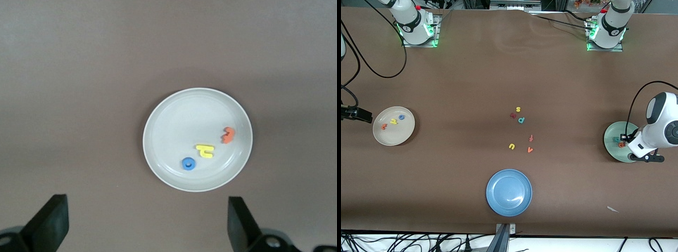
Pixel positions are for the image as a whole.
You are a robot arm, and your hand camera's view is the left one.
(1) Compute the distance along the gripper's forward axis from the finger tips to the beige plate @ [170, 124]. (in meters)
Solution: 0.340 m ahead.
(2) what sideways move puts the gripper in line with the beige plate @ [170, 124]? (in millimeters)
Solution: Best guess: 18 mm right.
